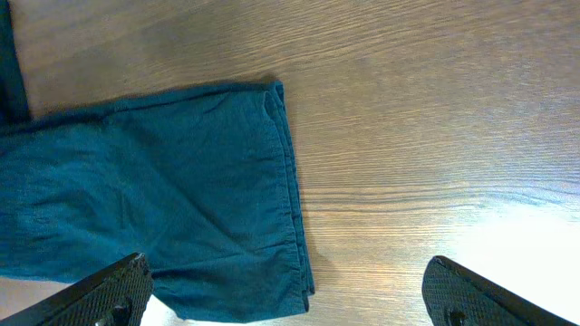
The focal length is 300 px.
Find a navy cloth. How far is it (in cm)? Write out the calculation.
Position in the image: (154, 175)
Endpoints: (129, 98), (160, 299)
Size in pixels = √((160 − 129)² + (299 − 98)²) = 203 px
Physical size ≈ 29.5 cm
Depth = focal length × physical size ÷ size in pixels = 300 × 29.5 ÷ 203 = 43.6 cm
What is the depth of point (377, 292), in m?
0.338
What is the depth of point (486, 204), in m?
0.290
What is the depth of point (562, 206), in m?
0.269
